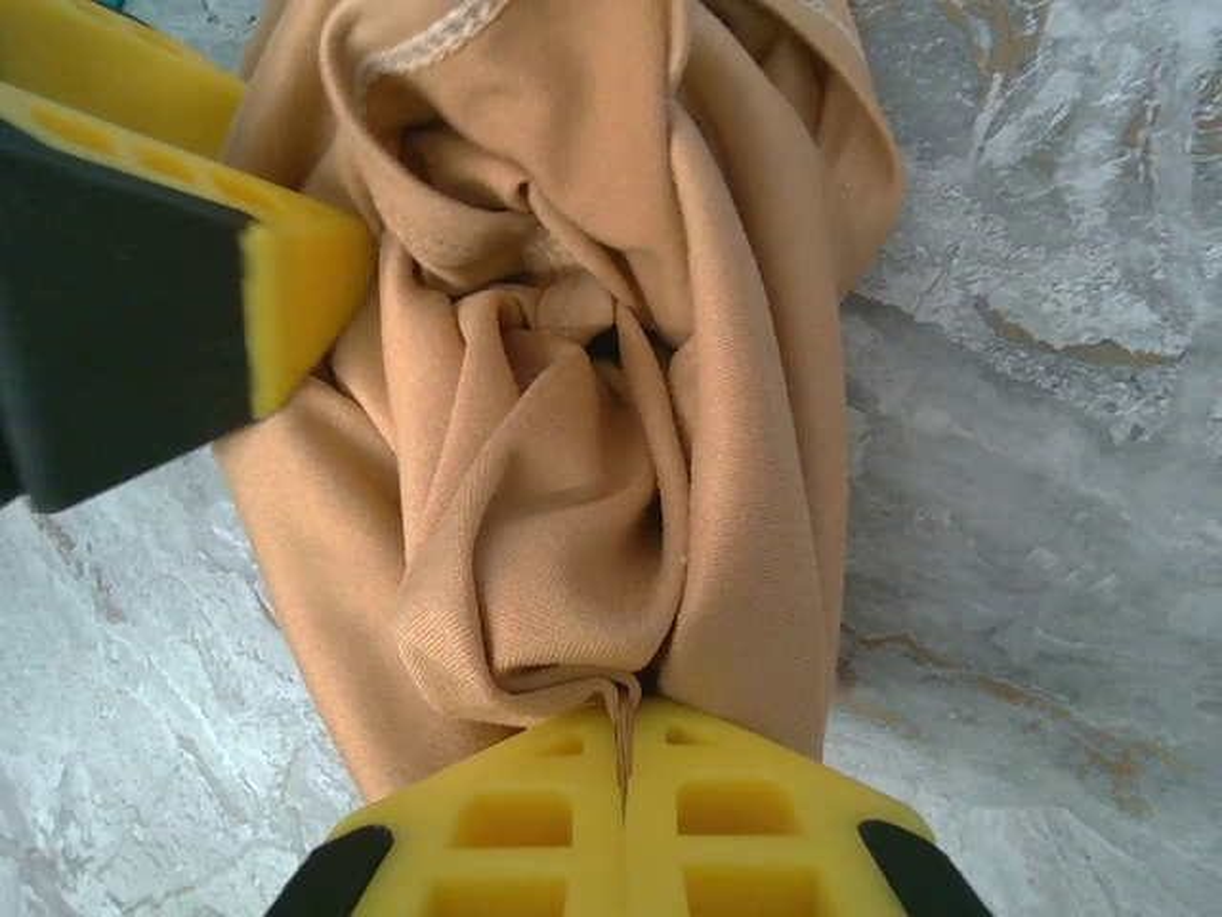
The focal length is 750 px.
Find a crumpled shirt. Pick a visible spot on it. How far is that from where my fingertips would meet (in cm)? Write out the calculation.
Where the fingertips would meet: at (622, 741), depth ≈ 9.3 cm
Crumpled shirt: at (573, 440), depth ≈ 9.9 cm
Ahead = object depth - fingertip depth = 9.9 - 9.3 = 0.6 cm
Right of the fingertips ≈ -0.6 cm
Down from the fingertips ≈ -3.8 cm
Straight-line distance = √(ahead² + right² + down²) = √(0.6² + (-0.6)² + (-3.8)²) = 3.9 cm
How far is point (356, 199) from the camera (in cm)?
12.6
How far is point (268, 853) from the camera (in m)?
0.229
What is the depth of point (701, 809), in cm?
7.2
